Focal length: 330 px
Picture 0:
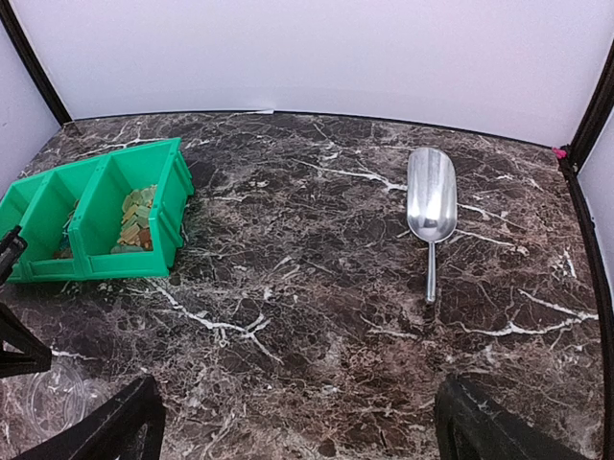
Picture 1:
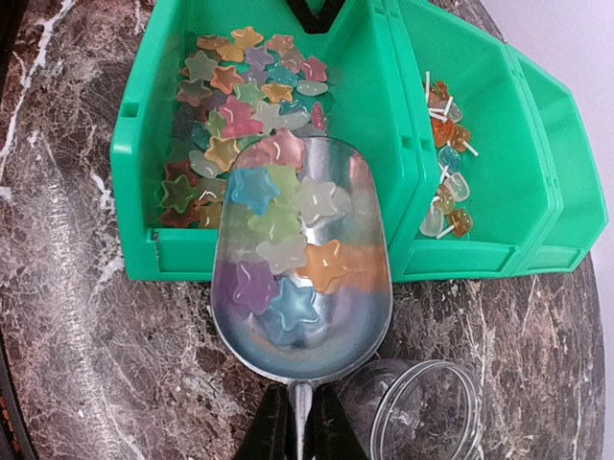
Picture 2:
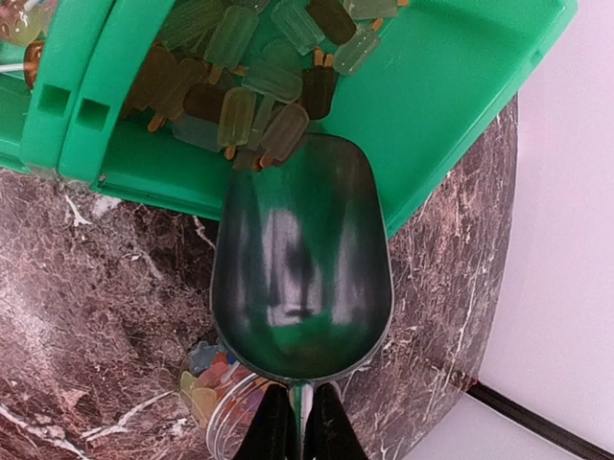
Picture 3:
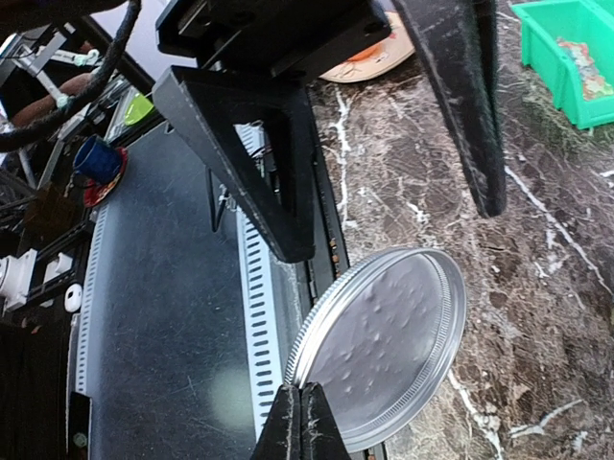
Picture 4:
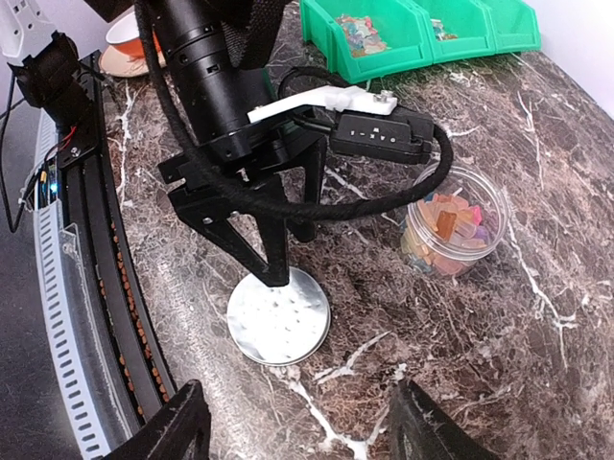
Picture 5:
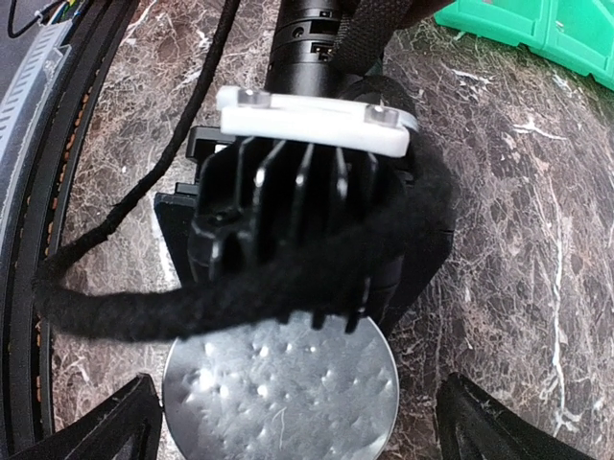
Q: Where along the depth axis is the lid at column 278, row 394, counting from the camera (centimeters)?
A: 10.0
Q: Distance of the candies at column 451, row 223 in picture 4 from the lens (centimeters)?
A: 24.4
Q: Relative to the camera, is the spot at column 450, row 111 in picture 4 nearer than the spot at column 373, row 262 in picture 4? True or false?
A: False.
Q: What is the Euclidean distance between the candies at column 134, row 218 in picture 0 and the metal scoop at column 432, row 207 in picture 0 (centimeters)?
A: 38.3
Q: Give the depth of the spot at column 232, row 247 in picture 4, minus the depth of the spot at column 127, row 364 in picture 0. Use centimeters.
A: -11.2
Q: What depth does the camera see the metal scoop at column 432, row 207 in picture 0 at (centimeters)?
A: 32.8
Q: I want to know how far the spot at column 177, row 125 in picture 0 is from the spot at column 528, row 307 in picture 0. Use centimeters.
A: 62.5
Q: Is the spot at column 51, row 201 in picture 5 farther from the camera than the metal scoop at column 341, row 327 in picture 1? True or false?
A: True.
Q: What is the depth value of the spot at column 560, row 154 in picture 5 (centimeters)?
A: 22.2
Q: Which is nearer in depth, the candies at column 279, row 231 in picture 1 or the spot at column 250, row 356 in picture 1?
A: spot at column 250, row 356 in picture 1
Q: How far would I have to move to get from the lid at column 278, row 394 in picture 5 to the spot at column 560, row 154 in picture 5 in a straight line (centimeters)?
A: 29.5
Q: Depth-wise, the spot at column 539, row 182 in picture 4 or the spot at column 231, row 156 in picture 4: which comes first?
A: spot at column 231, row 156 in picture 4
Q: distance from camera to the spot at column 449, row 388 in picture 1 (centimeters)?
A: 23.2
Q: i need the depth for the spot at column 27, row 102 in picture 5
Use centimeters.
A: 21.2
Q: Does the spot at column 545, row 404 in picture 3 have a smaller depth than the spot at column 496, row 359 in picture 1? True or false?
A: True.
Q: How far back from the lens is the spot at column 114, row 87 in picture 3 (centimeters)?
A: 91.6
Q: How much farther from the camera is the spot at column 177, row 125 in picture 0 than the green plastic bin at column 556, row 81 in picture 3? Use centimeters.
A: 31.1
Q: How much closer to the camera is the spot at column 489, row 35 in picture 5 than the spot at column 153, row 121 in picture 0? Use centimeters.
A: 34.4
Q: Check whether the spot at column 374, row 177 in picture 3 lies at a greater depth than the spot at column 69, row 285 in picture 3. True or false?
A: False.
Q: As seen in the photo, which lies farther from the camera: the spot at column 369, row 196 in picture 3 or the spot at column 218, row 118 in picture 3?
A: spot at column 369, row 196 in picture 3
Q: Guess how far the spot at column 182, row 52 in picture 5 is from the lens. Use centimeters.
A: 23.5
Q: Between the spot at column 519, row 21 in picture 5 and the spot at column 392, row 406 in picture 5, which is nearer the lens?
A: spot at column 392, row 406 in picture 5
